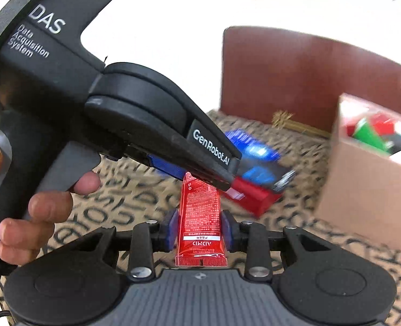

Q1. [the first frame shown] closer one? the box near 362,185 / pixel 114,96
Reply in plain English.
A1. Closer: pixel 114,96

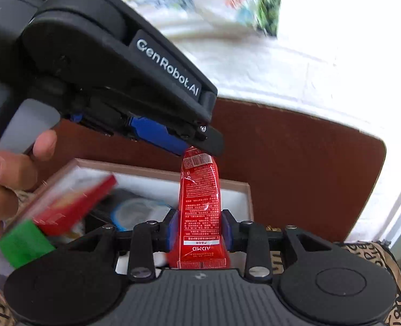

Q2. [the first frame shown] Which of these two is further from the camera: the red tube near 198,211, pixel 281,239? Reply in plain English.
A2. That's the red tube near 198,211.

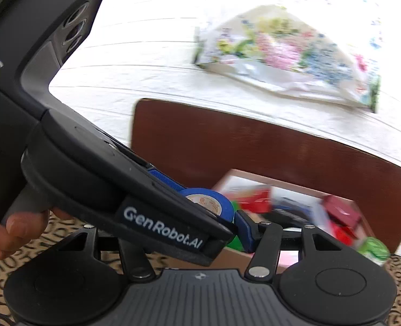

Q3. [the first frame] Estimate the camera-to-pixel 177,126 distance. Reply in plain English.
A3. Somewhere near 74 millimeters.

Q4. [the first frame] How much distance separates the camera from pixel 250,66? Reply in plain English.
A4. Pixel 250,66 sits about 447 millimeters away.

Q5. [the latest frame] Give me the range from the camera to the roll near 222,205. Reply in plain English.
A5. Roughly 166 millimeters from the viewpoint.

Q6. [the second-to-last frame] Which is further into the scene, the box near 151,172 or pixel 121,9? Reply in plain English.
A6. It would be the box near 151,172.

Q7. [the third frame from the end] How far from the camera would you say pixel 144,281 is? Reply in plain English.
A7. Pixel 144,281 sits about 53 millimeters away.

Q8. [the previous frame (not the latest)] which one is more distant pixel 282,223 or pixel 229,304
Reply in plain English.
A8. The farther one is pixel 282,223.

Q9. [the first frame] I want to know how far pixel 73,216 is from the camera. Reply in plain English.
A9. Around 225 millimeters.

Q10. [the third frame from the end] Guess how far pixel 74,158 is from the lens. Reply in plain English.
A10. 86 millimeters from the camera.

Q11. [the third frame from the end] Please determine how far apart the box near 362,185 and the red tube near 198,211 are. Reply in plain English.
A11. I'd say 184 millimeters.

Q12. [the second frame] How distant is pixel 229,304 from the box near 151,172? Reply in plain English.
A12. 268 millimeters

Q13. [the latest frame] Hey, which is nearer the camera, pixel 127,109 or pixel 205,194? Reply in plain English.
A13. Looks like pixel 205,194.

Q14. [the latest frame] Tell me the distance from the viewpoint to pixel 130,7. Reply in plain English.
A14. Approximately 489 millimeters.

